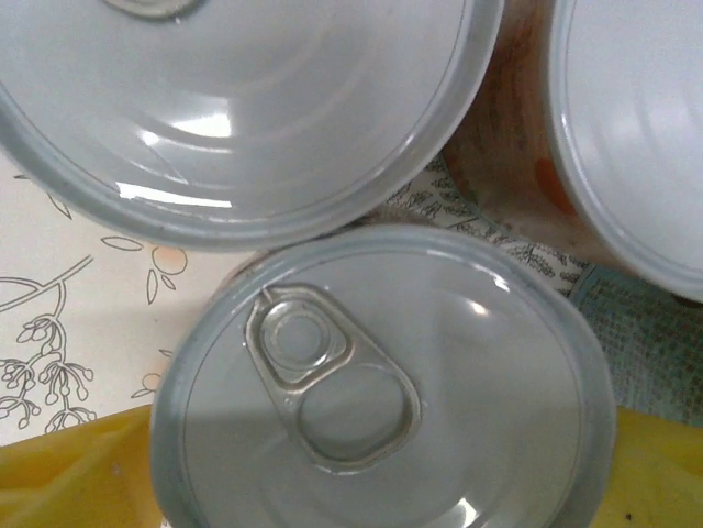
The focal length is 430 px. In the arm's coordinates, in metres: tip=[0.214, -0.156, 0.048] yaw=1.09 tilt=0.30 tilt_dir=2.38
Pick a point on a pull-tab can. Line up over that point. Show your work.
Pull-tab can: at (379, 385)
Spot straight below the gripper: (363, 421)
Gap right in the picture ≈ 0.001 m
Gap up in the picture ≈ 0.016 m
Picture right, in the arm's axes = (cos(yaw), sin(yaw)) = (cos(1.09), sin(1.09)) = (0.462, 0.887)
Picture up, in the arm's axes = (-sin(yaw), cos(yaw)) = (-0.887, 0.462)
Move = gap right × picture right + gap up × picture up = 0.001 × (0.462, 0.887) + 0.016 × (-0.887, 0.462) = (-0.014, 0.008) m
New position = tip + move = (0.214, -0.156) + (-0.014, 0.008) = (0.200, -0.148) m
Length of the move = √((-0.014)² + 0.008²) = 0.016 m
Lined up before the move (within 0.02 m)? 0.016 < 0.02, so yes
